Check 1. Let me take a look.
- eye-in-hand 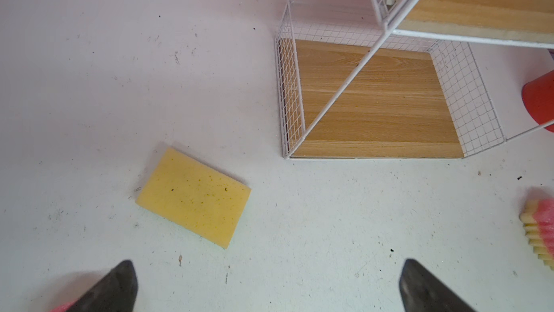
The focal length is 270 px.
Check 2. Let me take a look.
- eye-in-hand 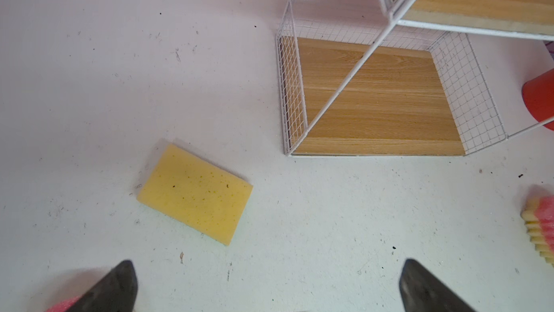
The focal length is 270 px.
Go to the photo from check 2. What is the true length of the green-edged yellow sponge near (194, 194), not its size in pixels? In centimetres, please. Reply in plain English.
Measured along its longest side, the green-edged yellow sponge near (194, 194) is about 13.2 cm.

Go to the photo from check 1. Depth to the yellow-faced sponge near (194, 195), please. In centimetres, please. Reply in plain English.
By my estimate, the yellow-faced sponge near (194, 195) is 31.4 cm from the camera.

